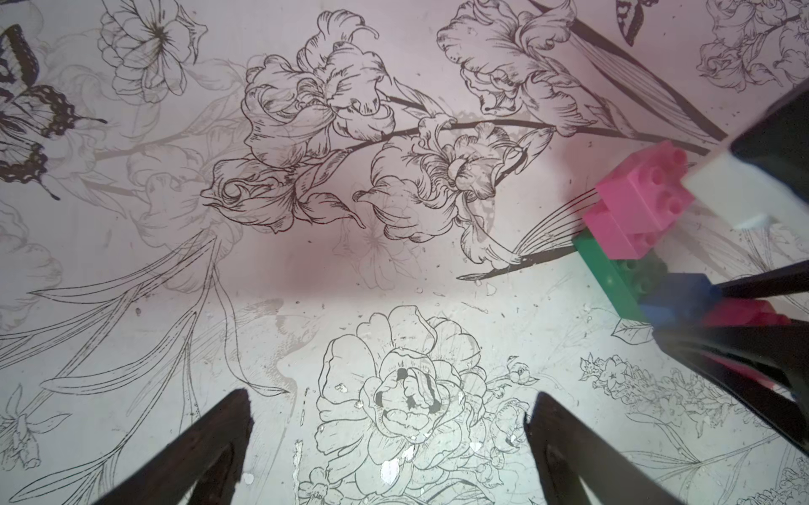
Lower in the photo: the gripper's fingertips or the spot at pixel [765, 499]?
the spot at pixel [765, 499]
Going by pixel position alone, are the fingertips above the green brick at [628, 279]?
no
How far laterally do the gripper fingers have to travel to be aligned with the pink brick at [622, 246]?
0.130 meters to the right
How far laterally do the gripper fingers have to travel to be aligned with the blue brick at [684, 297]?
0.166 meters to the right
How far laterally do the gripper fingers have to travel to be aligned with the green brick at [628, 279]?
0.146 meters to the right
